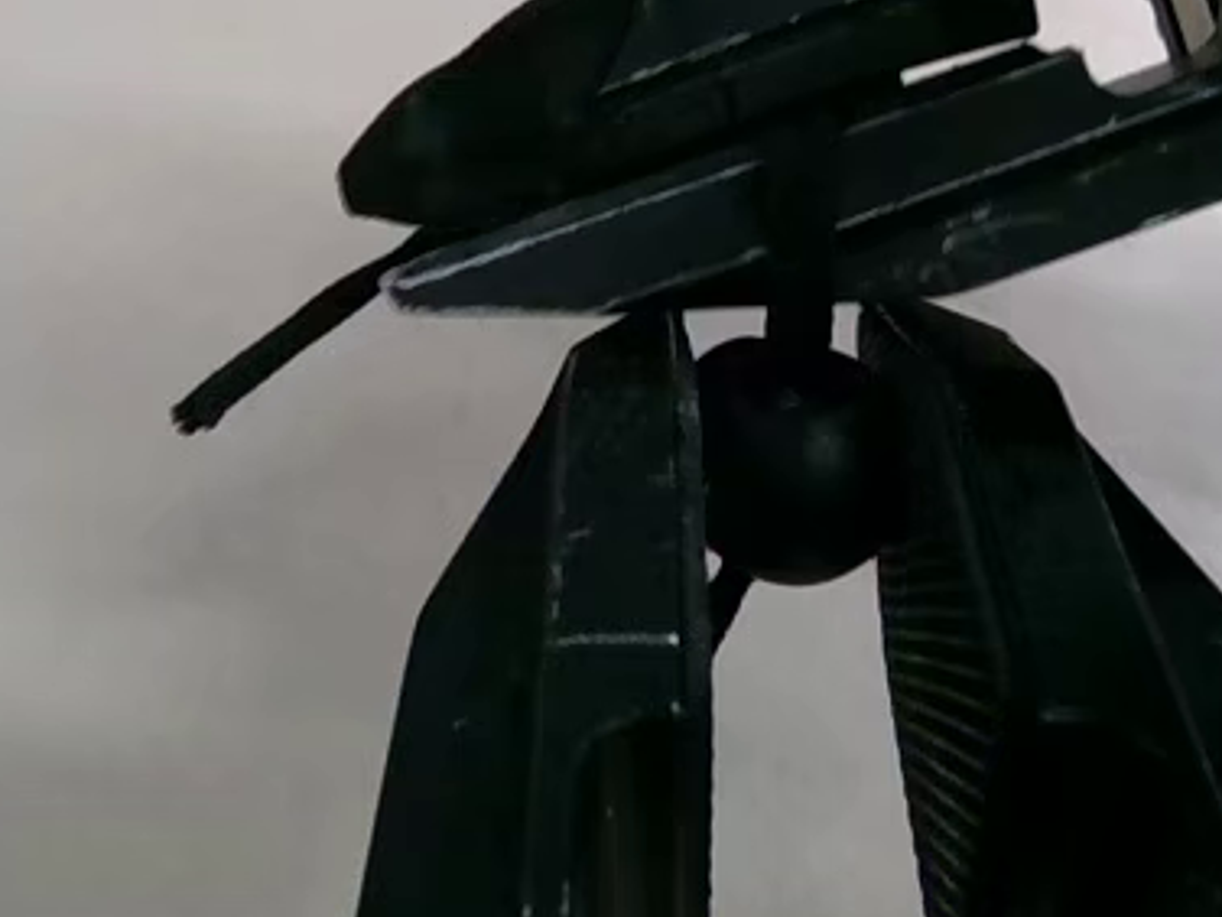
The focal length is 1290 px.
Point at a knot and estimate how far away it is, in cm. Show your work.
Position in the image: (788, 456)
Edges: (796, 348), (811, 582)
Apparent size = √((811 - 796)² + (582 - 348)²) = 234 px
True size ≈ 1.6 cm
Depth = focal length × true size / apparent size = 1290 × 1.6 / 234 = 8.8 cm
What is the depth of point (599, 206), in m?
0.09
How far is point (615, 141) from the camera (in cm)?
8.5
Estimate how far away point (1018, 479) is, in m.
0.07
